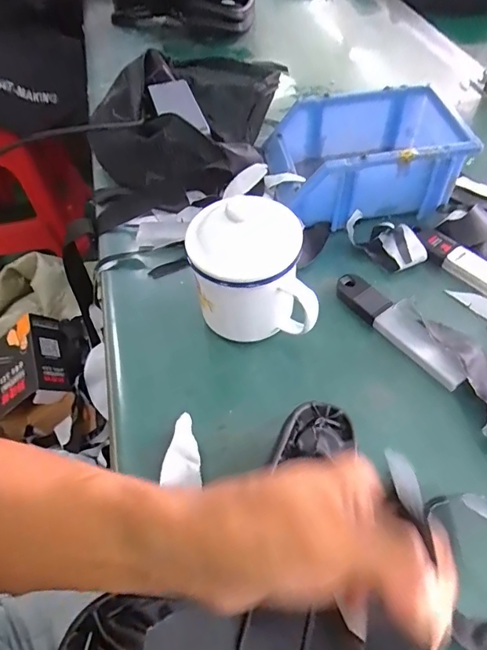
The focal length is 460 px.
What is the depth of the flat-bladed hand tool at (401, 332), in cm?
37.8
